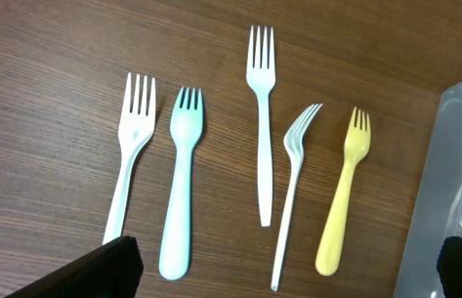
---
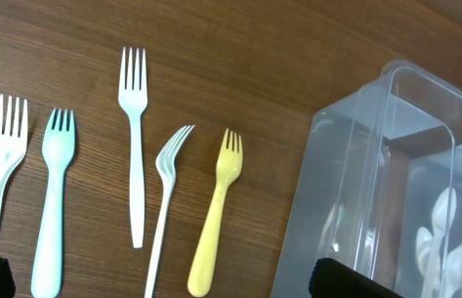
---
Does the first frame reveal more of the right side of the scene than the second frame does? No.
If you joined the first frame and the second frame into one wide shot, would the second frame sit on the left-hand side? No.
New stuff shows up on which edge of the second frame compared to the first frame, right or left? Right.
